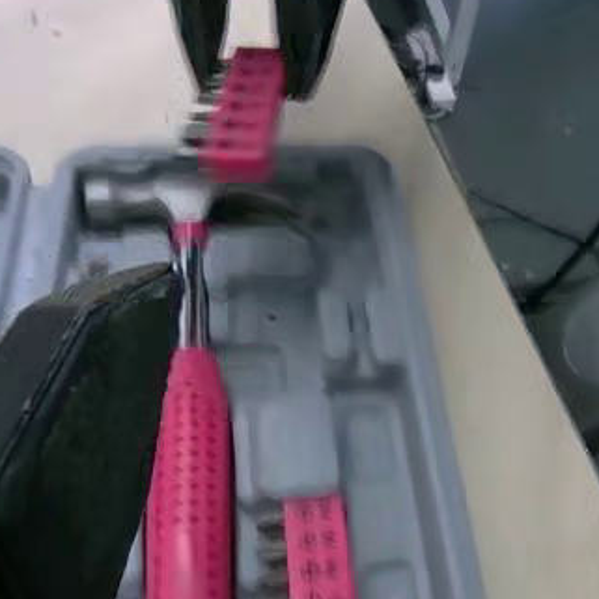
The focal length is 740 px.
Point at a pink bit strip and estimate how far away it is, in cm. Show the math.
Position in the image: (316, 585)
Endpoints: (288, 592), (355, 587)
Span in the image = sqrt((355 - 288)^2 + (592 - 587)^2) = 67 px
Real span: about 1.6 cm
Depth = focal length * real span / span in the image = 740 * 1.6 / 67 = 17.7 cm
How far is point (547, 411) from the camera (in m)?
0.239
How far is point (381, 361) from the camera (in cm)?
23.5
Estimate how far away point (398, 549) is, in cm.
19.8
